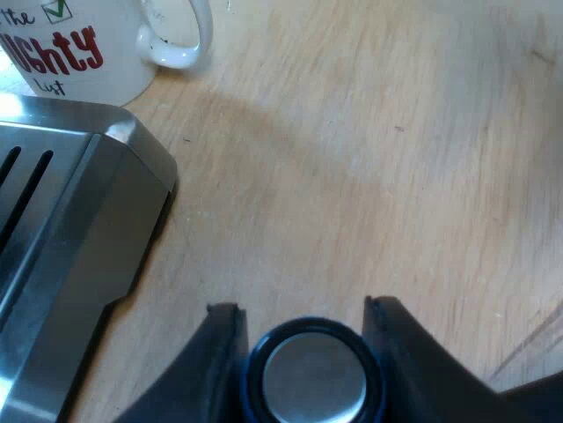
Query: Give me the range from the camera to the espresso machine near column 70, row 246.
Result: 210 mm
Query: If I drew a straight line from the espresso machine near column 70, row 246 to the desk near column 369, row 175, how long would it be?
Result: 147 mm
Query: Could you check if the blue tamper near column 314, row 374 is closer to the camera than 60 mm?
Result: Nope
Query: In this picture, how far from the camera is the desk near column 369, row 175?
Result: 276 mm
Query: Given the surface at column 420, row 63 and the surface at column 434, row 366, return the one closer to the camera.
Result: The surface at column 434, row 366
Query: What's the camera's distance to the surface at column 339, row 23?
Result: 337 mm
